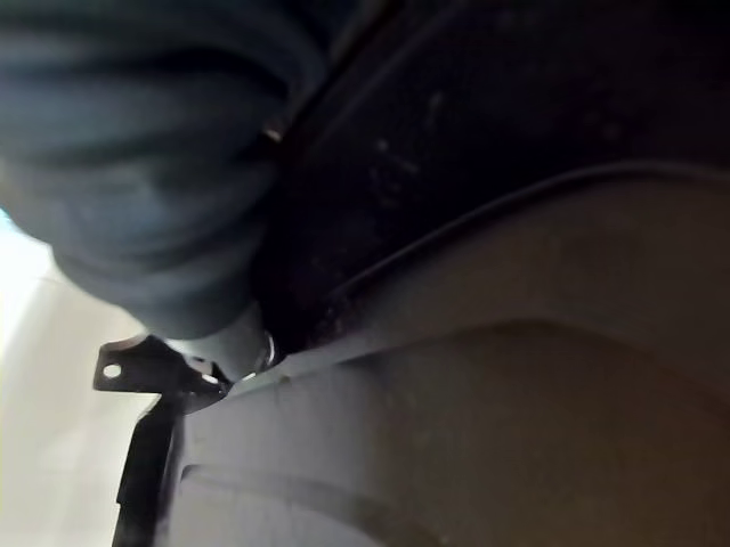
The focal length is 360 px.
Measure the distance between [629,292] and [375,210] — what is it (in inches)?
2.43

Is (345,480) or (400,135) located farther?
(345,480)

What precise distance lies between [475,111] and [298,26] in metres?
0.041

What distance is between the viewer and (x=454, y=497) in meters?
0.091

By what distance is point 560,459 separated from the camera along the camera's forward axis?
74 mm

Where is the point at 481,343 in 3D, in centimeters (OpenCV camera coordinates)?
(3.4, 1.3, 9.2)

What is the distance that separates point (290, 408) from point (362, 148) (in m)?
0.108

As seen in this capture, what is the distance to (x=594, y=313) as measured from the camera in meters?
0.078

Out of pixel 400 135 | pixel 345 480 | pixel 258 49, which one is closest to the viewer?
pixel 258 49

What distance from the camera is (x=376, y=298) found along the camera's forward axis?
11.9cm

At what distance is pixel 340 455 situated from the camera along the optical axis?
0.123 m

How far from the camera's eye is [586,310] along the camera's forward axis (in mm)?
79

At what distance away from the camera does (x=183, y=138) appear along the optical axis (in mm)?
66

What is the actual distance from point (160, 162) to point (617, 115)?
0.093 metres

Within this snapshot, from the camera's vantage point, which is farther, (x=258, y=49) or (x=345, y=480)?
(x=345, y=480)

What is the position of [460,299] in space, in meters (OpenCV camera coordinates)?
(0.031, 0.002, 0.099)

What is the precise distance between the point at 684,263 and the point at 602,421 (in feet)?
0.114

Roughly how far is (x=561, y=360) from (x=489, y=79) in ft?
0.204

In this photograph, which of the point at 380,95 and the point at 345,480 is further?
the point at 345,480

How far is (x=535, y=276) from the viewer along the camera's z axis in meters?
0.087

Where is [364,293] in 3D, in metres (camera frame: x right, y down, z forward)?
(0.006, 0.001, 0.122)

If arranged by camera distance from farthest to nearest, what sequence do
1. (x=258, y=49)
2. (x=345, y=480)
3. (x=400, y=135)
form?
(x=345, y=480), (x=400, y=135), (x=258, y=49)

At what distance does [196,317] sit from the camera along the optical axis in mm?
104
